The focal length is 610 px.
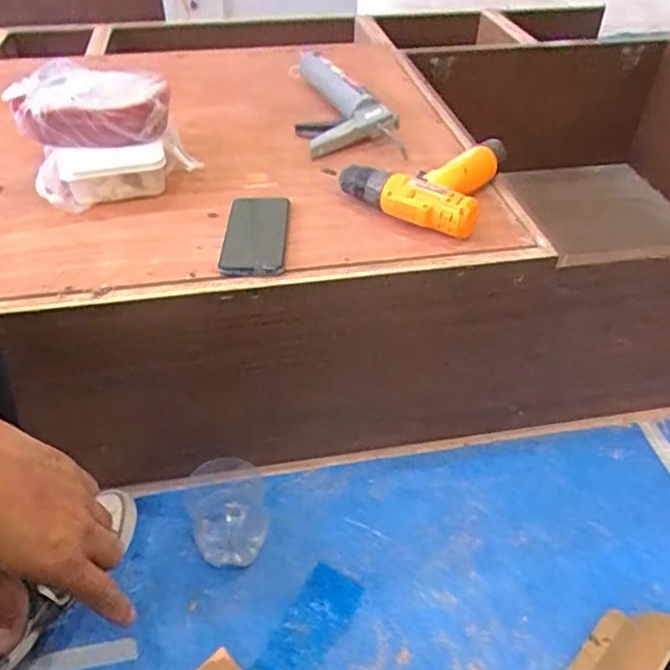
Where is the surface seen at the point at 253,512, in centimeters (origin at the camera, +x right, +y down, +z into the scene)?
(-10.8, 23.6, 81.6)

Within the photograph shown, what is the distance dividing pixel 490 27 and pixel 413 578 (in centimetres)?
135.5

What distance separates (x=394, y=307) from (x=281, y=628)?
0.41 metres

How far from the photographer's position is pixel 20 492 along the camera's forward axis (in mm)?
358

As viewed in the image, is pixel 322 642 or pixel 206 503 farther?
pixel 206 503

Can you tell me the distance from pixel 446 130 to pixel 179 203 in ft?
1.49

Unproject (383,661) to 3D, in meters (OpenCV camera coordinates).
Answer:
(0.056, 0.372, 0.698)

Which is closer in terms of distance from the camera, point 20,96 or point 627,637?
point 627,637

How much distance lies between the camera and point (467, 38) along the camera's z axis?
141.6 centimetres

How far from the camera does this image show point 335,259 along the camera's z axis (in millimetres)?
693

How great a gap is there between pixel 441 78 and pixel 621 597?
1.11 metres

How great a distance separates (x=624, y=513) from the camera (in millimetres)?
841

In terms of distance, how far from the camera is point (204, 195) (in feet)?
2.65

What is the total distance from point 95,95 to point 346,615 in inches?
28.30

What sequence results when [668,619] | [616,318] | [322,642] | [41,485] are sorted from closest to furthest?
[41,485], [668,619], [322,642], [616,318]

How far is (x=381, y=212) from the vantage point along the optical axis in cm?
76.6

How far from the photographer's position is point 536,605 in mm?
749

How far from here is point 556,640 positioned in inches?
27.97

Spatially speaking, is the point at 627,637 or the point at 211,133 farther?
the point at 211,133

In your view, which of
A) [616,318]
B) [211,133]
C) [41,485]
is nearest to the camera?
[41,485]

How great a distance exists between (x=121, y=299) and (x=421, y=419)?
0.45 meters

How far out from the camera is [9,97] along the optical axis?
76.1 cm

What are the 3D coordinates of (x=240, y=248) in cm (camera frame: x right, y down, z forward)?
(-11.0, -10.0, 71.4)
